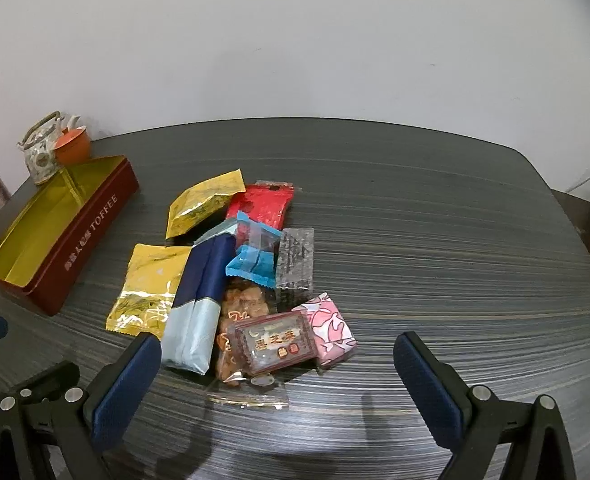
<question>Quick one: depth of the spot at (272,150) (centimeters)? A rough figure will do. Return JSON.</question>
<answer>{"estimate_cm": 39}</answer>
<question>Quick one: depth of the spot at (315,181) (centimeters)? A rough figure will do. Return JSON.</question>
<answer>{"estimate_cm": 33}</answer>
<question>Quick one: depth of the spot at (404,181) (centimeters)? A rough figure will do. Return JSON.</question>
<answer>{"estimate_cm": 33}</answer>
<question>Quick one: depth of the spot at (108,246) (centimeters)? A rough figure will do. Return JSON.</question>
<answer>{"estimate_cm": 27}</answer>
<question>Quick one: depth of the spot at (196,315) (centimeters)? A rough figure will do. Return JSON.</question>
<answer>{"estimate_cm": 17}</answer>
